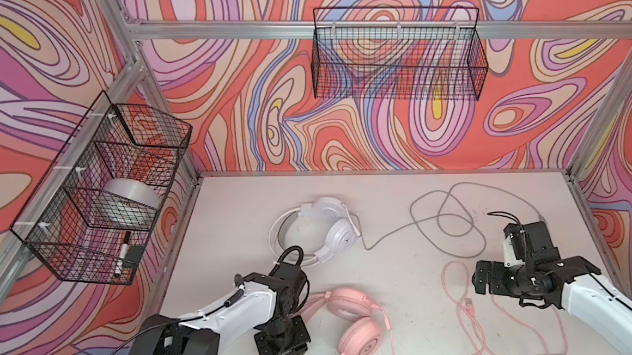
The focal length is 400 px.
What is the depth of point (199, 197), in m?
1.177
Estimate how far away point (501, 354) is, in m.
0.888
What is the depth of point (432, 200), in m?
1.176
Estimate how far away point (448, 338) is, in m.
0.901
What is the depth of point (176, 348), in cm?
48.9
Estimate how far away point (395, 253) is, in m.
1.047
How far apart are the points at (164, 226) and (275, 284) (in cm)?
60.6
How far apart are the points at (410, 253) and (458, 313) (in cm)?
19.8
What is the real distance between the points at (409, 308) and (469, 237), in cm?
28.1
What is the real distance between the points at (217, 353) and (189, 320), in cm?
5.7
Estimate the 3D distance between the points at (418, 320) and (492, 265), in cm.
23.7
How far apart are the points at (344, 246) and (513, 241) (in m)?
0.433
